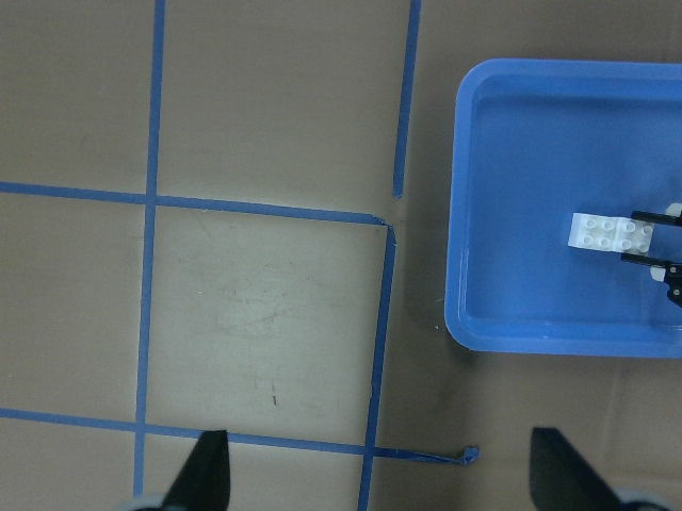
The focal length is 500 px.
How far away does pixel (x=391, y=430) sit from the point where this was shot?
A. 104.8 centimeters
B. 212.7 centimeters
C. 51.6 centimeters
C. 51.6 centimeters
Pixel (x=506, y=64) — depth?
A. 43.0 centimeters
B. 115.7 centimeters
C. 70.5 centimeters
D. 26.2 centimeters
A. 43.0 centimeters
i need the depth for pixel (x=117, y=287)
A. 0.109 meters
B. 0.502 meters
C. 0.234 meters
B. 0.502 meters
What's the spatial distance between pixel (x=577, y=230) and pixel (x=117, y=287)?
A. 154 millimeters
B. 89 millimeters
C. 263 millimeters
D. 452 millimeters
D. 452 millimeters
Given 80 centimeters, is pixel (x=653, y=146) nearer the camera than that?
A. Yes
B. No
A. Yes
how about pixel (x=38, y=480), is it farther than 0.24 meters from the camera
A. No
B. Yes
B. Yes
